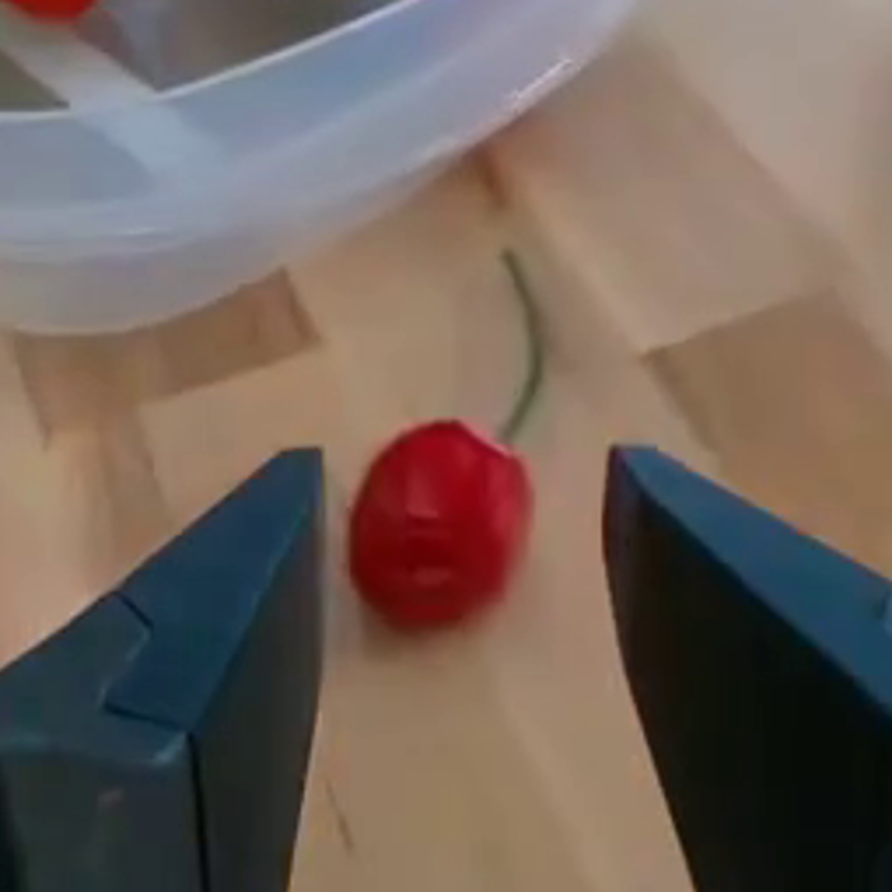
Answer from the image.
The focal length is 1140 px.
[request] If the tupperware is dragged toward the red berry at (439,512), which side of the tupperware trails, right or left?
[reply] Left
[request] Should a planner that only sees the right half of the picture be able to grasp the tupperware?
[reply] No
